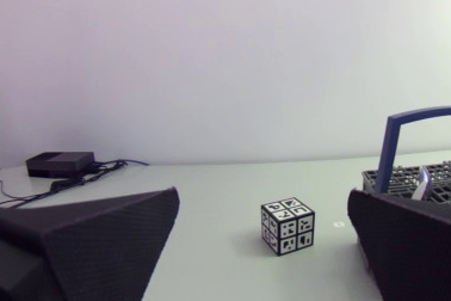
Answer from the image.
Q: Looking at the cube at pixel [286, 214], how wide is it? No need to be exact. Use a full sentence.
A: A grasp on the cube at pixel [286, 214] requires a jaw opening of about 8 centimeters.
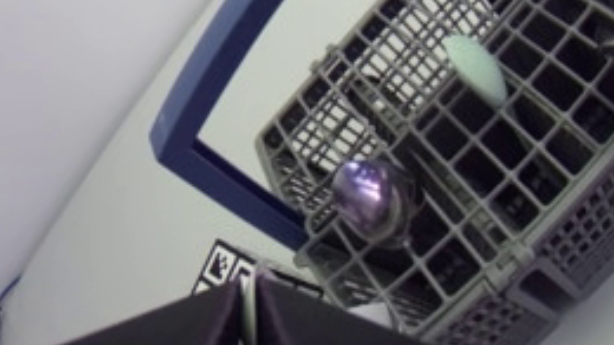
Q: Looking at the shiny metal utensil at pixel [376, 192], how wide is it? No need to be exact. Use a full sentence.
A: A grasp on the shiny metal utensil at pixel [376, 192] requires a jaw opening of about 3 centimeters.
